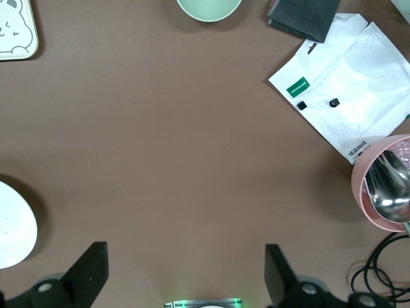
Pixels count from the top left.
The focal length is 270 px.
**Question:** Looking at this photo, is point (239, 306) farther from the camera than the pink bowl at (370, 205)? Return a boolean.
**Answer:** true

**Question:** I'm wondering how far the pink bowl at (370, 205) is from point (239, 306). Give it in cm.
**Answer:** about 40.4cm

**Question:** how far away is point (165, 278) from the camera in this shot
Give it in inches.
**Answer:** about 25.7in

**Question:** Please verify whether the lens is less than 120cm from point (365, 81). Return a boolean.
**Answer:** true

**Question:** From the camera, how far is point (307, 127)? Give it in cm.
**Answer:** about 55.4cm

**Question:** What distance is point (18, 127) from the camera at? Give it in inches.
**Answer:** about 21.4in

